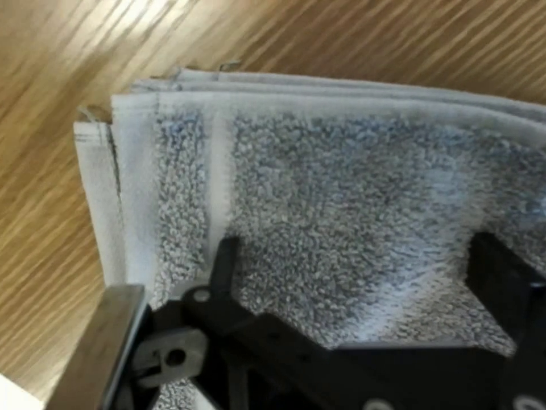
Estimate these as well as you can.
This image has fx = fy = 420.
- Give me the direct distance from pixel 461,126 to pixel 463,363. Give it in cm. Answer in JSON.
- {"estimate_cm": 8.4}
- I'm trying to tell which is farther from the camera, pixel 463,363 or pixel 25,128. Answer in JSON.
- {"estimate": "pixel 25,128"}
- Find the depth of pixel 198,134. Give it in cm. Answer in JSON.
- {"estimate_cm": 14.8}
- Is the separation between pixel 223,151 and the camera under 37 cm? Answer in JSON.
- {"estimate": true}
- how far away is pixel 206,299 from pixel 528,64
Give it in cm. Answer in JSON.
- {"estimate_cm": 13.4}
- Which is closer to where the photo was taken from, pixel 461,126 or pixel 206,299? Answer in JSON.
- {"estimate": "pixel 206,299"}
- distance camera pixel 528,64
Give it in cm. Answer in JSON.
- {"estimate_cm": 14.3}
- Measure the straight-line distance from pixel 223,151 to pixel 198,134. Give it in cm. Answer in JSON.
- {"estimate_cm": 1.0}
